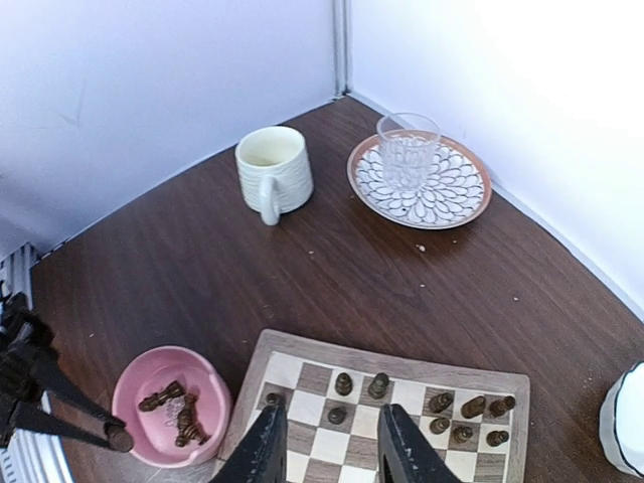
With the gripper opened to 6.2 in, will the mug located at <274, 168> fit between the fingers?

yes

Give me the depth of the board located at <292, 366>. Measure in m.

0.319 m

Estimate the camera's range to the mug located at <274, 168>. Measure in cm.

41.0 cm

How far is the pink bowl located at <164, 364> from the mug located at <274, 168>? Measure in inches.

10.4 in

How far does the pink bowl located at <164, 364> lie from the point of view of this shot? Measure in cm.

32.9 cm

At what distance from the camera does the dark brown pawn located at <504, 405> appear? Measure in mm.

255 mm

